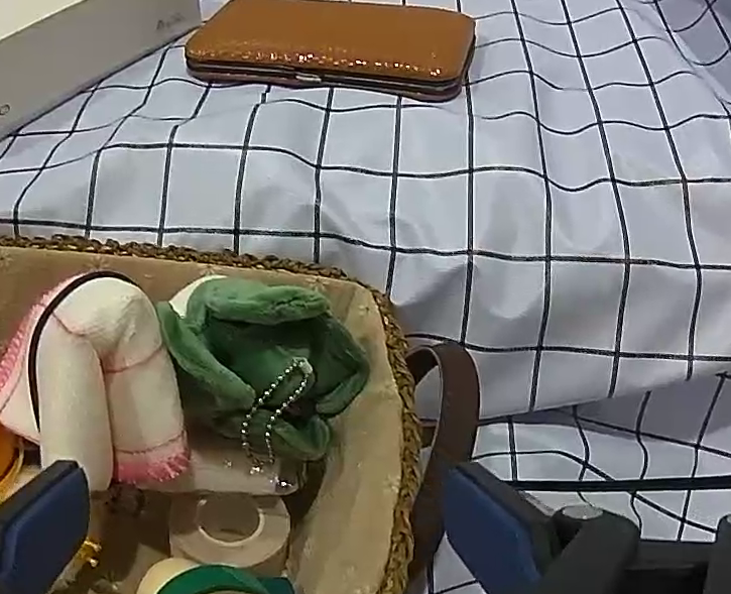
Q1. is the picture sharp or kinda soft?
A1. it's a bit soft and grainy, but the main things are still easy to make out.

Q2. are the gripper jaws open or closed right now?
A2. they're open

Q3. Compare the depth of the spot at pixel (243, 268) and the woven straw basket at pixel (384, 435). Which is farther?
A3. The spot at pixel (243, 268).

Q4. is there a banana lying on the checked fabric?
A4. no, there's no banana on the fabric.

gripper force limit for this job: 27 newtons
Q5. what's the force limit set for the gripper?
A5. the gripper force limit is 27 newtons.

